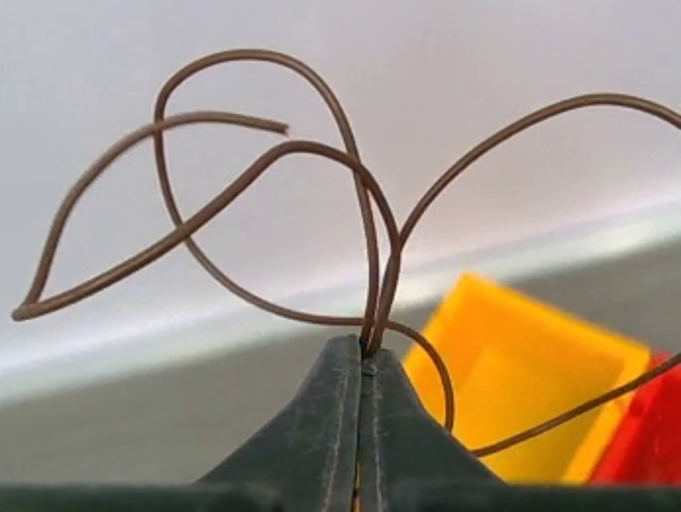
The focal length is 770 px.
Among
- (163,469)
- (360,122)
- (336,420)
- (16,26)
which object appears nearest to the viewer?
(336,420)

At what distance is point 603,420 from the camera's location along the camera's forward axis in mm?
399

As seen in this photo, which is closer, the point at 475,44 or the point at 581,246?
the point at 475,44

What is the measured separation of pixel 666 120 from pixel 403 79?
0.588 ft

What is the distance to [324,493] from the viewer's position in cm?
7.9

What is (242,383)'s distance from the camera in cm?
56.0

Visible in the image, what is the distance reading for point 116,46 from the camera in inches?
15.52

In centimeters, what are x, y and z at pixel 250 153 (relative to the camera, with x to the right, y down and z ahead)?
(-5.3, -6.1, 46.4)

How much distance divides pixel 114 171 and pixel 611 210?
1.121 feet

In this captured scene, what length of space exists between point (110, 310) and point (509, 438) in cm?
30.4

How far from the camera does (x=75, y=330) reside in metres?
0.594

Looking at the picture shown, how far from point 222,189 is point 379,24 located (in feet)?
0.489

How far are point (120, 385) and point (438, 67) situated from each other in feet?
1.119

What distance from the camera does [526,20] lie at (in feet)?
1.338

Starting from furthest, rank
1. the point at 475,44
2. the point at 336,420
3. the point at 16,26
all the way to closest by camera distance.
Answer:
the point at 475,44 → the point at 16,26 → the point at 336,420

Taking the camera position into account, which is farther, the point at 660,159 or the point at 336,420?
the point at 660,159

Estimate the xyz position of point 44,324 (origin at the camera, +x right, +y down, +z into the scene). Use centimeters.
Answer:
(-22.2, 5.2, 58.5)

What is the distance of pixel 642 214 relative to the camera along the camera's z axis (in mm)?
550

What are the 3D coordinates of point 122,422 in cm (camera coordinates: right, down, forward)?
(-16.0, 12.3, 56.9)

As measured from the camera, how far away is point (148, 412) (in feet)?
1.863

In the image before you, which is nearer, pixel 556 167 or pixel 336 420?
pixel 336 420

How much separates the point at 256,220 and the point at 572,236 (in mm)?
231

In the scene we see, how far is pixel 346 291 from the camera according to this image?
0.582 meters
